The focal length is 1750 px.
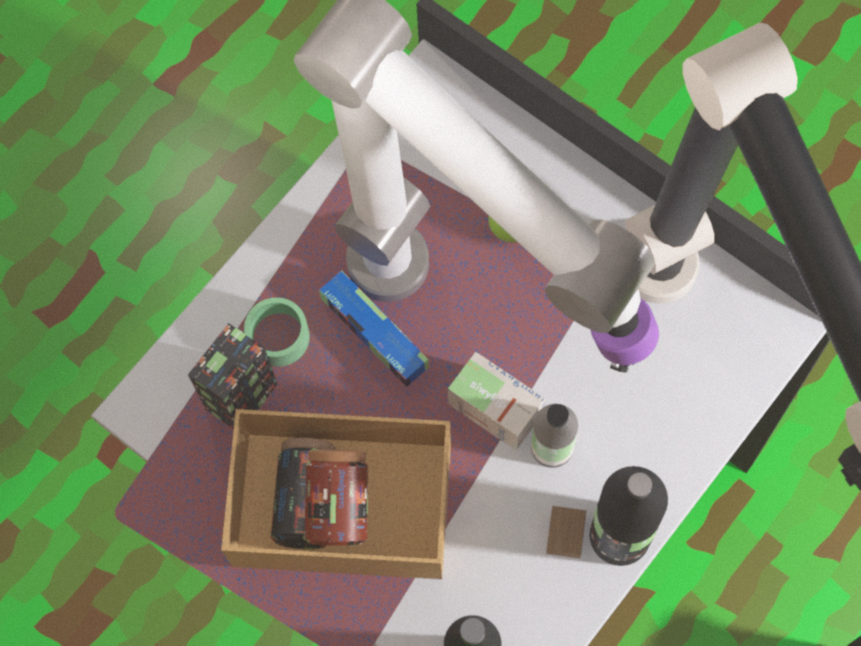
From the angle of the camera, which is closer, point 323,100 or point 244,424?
point 244,424

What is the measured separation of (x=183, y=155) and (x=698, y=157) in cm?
178.0

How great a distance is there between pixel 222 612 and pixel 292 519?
100.6cm

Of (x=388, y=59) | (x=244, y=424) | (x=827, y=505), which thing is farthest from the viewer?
(x=827, y=505)

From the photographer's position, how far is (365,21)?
1.96 m

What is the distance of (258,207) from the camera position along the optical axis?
3644mm

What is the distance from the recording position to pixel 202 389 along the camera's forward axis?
2440mm

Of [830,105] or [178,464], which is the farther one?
[830,105]

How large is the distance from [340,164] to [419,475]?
1.666 ft

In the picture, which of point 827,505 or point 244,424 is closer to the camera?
point 244,424

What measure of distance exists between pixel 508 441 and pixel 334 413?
260 millimetres

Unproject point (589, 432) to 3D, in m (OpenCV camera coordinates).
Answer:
(0.232, 0.159, 2.552)

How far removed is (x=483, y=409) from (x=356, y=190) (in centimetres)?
38.4

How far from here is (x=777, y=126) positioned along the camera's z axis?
193.0cm

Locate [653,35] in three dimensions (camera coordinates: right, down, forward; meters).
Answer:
(0.478, -0.617, 3.754)

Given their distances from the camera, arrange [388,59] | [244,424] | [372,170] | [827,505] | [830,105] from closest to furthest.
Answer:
[388,59] < [372,170] < [244,424] < [827,505] < [830,105]

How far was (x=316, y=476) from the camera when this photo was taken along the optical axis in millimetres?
2369

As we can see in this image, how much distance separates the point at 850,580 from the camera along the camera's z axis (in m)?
3.37

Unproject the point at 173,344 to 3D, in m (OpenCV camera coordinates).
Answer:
(-0.383, 0.031, 2.609)

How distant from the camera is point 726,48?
1929mm

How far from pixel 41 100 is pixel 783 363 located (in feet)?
6.09

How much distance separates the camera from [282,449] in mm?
2489

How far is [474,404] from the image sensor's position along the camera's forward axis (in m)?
2.48
